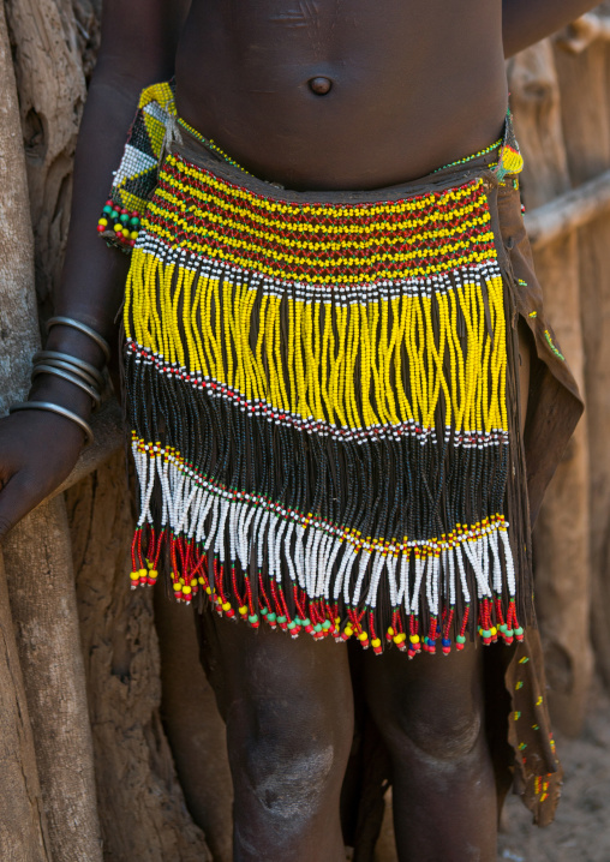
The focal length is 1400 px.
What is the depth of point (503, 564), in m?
1.113
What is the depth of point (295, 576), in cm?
109.6
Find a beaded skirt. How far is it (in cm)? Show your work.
Pixel: (324, 393)
Edge pixels: (166, 85), (435, 647)
Size in pixels = √((435 - 166)² + (647 - 85)²) = 623 px
Actual size ≈ 48.6 cm
Distance = focal length × actual size / size in pixels = 1400 × 48.6 / 623 = 109.2 cm
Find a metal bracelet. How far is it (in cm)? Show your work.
Pixel: (58, 412)
Edge pixels: (13, 405), (93, 432)
Size in pixels = √((93 - 13)² + (432 - 405)²) = 84 px
Actual size ≈ 6.5 cm
Distance = focal length × actual size / size in pixels = 1400 × 6.5 / 84 = 108.3 cm
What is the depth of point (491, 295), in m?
1.075
